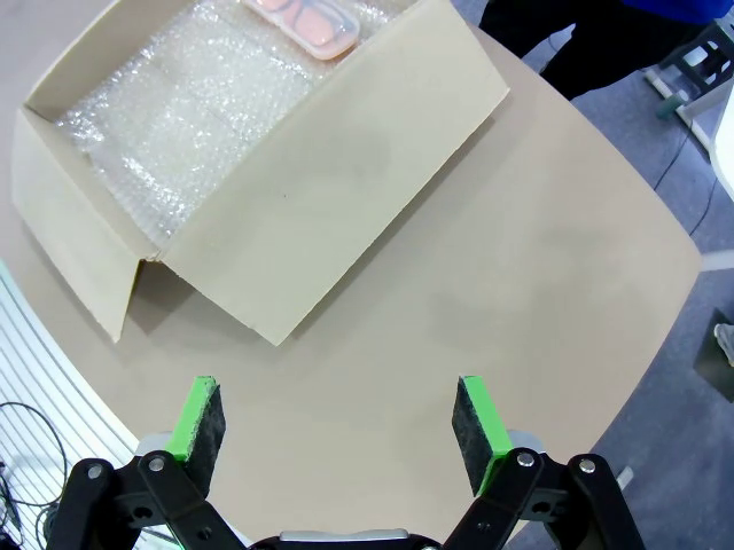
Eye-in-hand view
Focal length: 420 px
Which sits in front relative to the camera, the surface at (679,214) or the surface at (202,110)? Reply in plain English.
Should be the surface at (202,110).

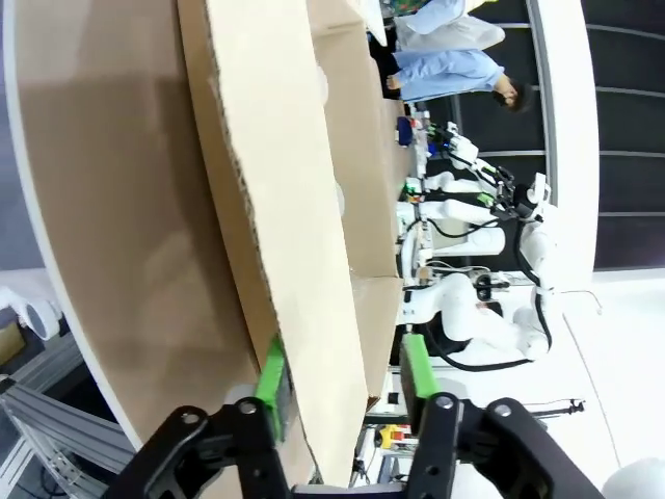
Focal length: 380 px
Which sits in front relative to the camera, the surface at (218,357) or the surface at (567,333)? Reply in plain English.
Should be the surface at (218,357).

